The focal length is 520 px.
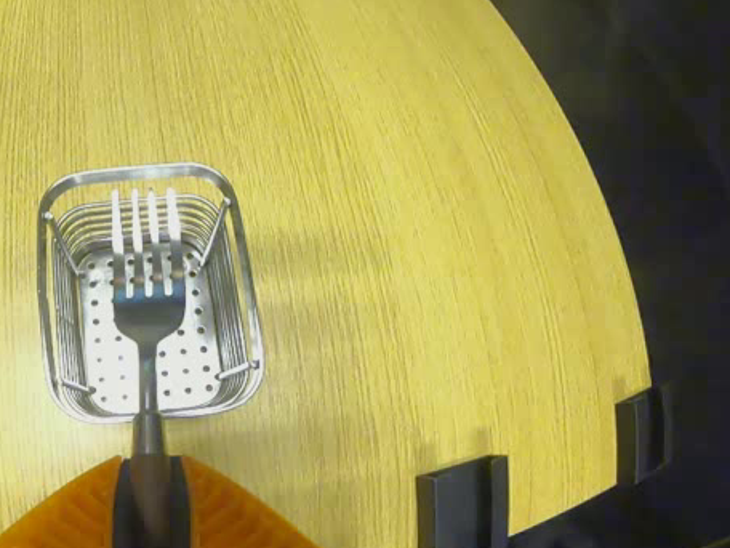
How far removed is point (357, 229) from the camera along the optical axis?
0.310m

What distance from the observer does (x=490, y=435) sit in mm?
292

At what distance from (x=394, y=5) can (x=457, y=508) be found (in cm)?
43.8

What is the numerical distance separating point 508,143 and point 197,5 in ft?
0.877

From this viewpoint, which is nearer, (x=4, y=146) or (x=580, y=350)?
(x=4, y=146)

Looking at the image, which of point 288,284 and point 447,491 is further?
point 288,284

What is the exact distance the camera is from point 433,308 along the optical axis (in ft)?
1.012

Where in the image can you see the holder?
[242, 303]

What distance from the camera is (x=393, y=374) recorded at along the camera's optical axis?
0.284 metres

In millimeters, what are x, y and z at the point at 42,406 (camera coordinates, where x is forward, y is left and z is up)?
(214, 152, -78)

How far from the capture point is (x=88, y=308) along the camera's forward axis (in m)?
0.227

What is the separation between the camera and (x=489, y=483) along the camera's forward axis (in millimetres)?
257

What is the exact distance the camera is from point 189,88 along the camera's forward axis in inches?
12.24

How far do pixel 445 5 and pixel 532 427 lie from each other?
41.5 cm

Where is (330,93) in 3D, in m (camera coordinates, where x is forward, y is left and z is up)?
(0.347, 0.017, 0.141)

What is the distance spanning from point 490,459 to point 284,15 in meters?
0.378

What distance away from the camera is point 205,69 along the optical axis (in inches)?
12.64

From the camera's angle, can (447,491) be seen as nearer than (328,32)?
Yes
